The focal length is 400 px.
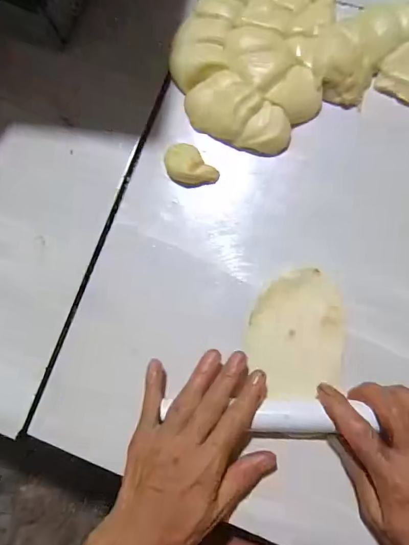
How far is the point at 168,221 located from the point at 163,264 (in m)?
0.05

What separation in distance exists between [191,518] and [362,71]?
0.41m

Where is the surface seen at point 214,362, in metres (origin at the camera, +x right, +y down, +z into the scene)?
(0.008, 0.075, 0.335)

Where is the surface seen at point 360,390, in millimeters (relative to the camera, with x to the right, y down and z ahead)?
(125, 95, 324)

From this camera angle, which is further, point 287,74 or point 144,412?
point 287,74

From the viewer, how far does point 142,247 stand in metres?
0.43

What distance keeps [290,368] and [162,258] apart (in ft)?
0.60

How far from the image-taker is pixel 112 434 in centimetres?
40.8

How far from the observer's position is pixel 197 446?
1.015 feet

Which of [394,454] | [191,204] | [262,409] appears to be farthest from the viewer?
[191,204]

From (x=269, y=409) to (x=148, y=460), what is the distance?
0.10 meters

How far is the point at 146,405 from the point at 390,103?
1.171 ft

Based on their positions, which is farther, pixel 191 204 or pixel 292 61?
pixel 191 204

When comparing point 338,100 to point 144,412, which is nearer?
point 144,412

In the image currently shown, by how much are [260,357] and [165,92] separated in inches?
10.78

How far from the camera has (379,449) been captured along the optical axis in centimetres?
29.2

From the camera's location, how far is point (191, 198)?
0.44 m

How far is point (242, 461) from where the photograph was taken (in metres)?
0.32

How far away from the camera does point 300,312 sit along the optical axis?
35.8 centimetres

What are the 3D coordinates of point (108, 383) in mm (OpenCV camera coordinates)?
(-100, 115, 417)

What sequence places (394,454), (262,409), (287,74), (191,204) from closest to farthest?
(394,454)
(262,409)
(287,74)
(191,204)

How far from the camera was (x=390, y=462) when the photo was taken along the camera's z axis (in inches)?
11.36

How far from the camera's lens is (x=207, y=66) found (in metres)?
0.39
